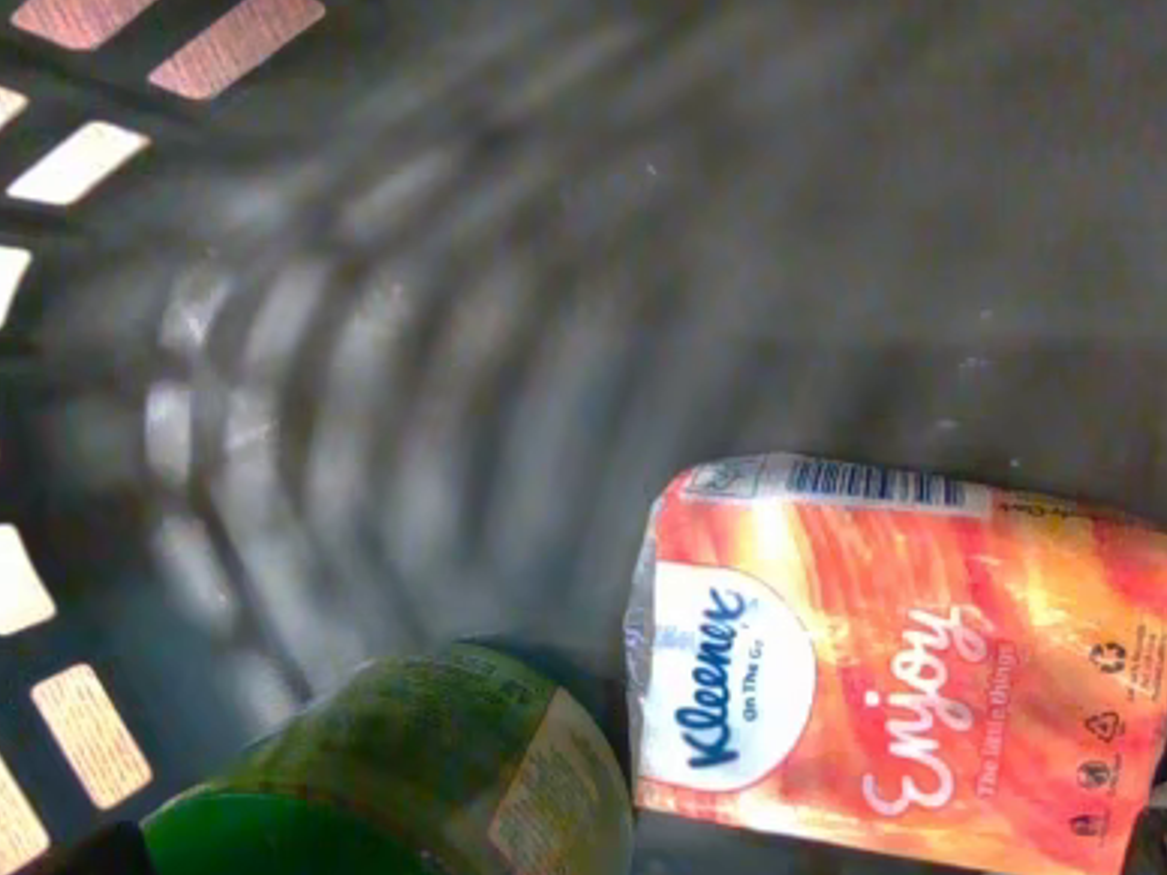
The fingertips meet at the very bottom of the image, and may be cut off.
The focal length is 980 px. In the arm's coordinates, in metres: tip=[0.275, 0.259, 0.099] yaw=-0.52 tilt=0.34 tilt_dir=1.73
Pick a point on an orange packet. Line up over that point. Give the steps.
Orange packet: at (906, 629)
Going straight down, the gripper lands at: (722, 681)
Error right in the picture ≈ 0.026 m
Error up in the picture ≈ 0.010 m
Picture right, in the arm's axes = (cos(yaw), sin(yaw)) = (cos(-0.52), sin(-0.52)) = (0.868, -0.497)
Picture up, in the arm's axes = (-sin(yaw), cos(yaw)) = (0.497, 0.868)
Move = error right · picture right + error up · picture up = 0.026 · (0.868, -0.497) + 0.010 · (0.497, 0.868) = (0.028, -0.004) m
New position = tip + move = (0.275, 0.259) + (0.028, -0.004) = (0.303, 0.255) m
Distance to move = √(0.028² + (-0.004)²) = 0.028 m
Already lined up (within 0.02 m)? 0.028 ≥ 0.02, so no
